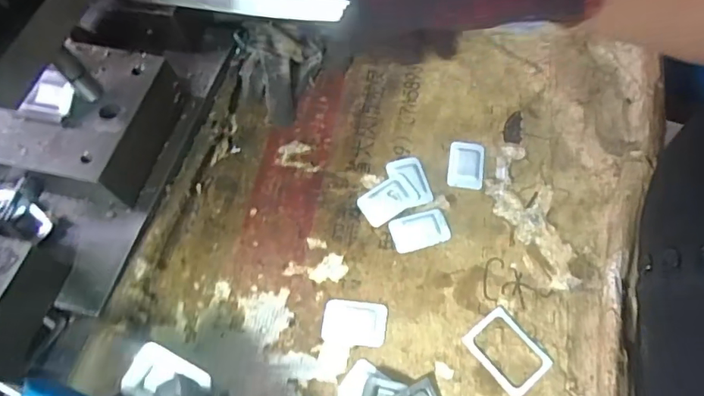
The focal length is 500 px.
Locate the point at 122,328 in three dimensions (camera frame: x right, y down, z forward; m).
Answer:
(-0.145, 0.083, 0.329)

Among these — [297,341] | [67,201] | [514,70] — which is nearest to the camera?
[297,341]

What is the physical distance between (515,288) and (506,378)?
0.195 feet

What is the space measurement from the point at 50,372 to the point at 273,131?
0.223 metres

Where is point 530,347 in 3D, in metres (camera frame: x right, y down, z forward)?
(0.114, 0.095, 0.311)

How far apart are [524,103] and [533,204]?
9.1cm

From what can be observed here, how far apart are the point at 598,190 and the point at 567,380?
0.461 ft

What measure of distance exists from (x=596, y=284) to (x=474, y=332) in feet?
0.299

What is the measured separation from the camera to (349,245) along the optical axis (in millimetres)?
352

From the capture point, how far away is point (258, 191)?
379 mm

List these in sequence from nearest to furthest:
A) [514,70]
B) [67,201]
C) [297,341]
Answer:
[297,341] < [67,201] < [514,70]

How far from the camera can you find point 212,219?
14.68 inches

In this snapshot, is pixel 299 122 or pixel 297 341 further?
pixel 299 122

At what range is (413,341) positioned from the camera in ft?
1.046

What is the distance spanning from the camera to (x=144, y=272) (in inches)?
13.44

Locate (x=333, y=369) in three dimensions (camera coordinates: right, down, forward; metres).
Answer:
(-0.011, 0.108, 0.317)

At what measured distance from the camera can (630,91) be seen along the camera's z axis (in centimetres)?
38.1

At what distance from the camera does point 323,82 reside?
0.412 m

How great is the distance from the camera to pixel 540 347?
31.1 cm

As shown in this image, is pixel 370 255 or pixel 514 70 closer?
pixel 370 255

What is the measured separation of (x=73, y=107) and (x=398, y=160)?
0.224m

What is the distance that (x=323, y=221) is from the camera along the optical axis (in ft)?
1.191
